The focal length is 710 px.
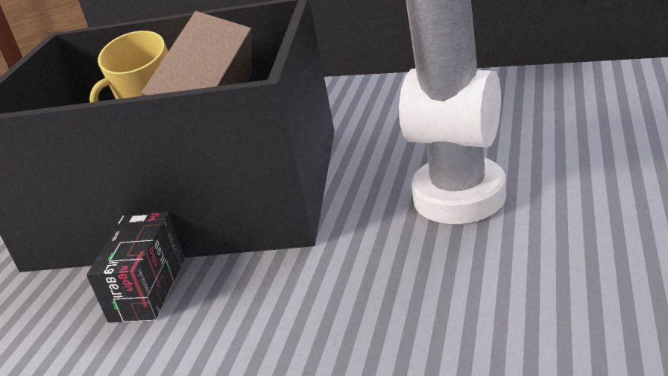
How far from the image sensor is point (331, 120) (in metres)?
1.105

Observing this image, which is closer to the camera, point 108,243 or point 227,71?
point 108,243

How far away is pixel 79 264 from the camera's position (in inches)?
36.38

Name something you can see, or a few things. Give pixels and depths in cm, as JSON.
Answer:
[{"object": "box", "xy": [136, 268], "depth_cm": 77.4}]

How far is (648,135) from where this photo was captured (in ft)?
3.150

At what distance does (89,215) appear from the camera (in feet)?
2.883

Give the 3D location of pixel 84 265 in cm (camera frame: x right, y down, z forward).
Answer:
(-32.5, 10.1, 92.5)

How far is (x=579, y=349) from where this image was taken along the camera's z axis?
0.667m

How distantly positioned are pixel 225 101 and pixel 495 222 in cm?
35.0

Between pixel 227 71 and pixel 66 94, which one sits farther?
pixel 66 94

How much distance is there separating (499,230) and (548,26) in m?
0.776

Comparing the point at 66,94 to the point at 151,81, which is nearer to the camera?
the point at 151,81

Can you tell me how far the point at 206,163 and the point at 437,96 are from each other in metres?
0.276

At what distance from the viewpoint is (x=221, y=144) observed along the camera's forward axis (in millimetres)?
808

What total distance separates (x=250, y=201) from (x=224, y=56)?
0.196 meters

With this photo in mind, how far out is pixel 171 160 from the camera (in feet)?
2.709

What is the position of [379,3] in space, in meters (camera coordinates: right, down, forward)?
(0.099, -0.397, 1.530)

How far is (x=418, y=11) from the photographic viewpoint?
2.447ft
